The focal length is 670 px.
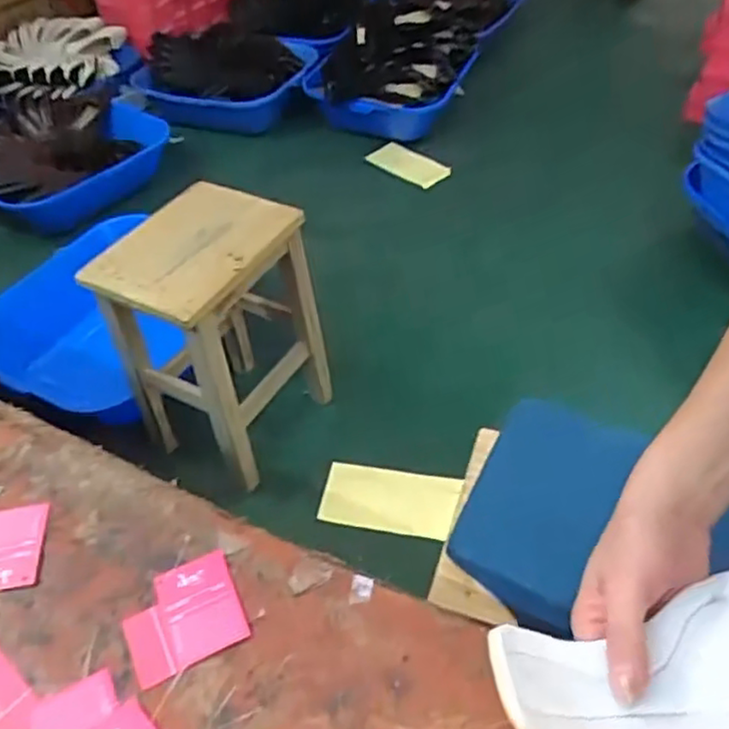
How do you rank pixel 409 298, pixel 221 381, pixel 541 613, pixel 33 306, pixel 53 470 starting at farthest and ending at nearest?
1. pixel 409 298
2. pixel 33 306
3. pixel 221 381
4. pixel 541 613
5. pixel 53 470

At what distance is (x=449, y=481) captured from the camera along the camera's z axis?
4.450 ft

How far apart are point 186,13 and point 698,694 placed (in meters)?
2.84

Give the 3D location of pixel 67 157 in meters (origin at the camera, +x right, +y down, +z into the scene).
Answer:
(-0.888, -0.617, 2.003)

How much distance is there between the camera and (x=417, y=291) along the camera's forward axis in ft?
6.06

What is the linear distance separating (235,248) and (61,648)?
2.426ft

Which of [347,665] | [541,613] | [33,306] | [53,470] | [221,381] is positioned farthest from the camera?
[33,306]

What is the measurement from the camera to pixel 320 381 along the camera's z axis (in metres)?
1.43

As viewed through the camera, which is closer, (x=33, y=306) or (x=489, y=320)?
(x=33, y=306)

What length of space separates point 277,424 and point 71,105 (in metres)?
1.34

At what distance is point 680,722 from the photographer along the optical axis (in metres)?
0.33

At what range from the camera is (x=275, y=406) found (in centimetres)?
143.0

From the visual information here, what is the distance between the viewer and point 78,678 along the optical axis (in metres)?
0.46

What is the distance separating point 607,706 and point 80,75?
2.52 meters

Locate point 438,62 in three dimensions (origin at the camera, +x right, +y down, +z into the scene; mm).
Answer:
(244, -996, 2210)

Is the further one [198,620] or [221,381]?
[221,381]

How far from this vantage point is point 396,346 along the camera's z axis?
1745mm

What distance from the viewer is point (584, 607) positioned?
368mm

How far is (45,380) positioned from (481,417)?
3.507 ft

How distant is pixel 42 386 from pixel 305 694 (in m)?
1.31

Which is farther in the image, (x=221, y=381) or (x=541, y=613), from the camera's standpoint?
(x=221, y=381)

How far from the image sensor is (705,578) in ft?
1.25

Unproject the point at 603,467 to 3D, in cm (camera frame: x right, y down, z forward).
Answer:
(29.0, 12.5, 81.5)
